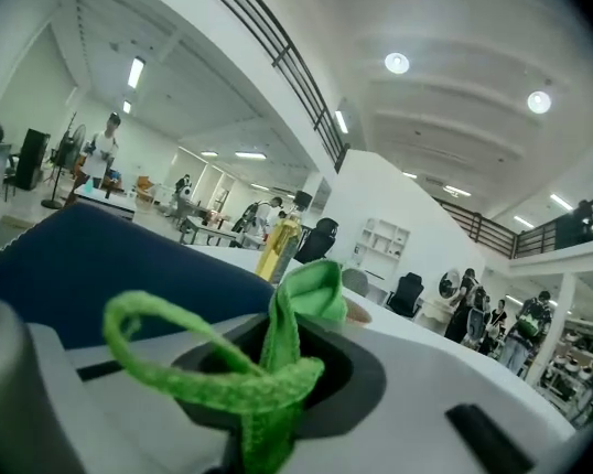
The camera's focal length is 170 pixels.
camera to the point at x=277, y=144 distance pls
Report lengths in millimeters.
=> Around 3377 millimeters.
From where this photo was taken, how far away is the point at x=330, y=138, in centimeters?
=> Around 350.9 centimeters.
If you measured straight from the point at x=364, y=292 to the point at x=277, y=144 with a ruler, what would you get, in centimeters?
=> Around 332.5 centimeters.
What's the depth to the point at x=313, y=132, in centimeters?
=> Around 269.0 centimeters.
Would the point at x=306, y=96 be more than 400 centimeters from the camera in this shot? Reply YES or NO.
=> NO.
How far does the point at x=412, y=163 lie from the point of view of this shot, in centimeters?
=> Around 590.5 centimeters.
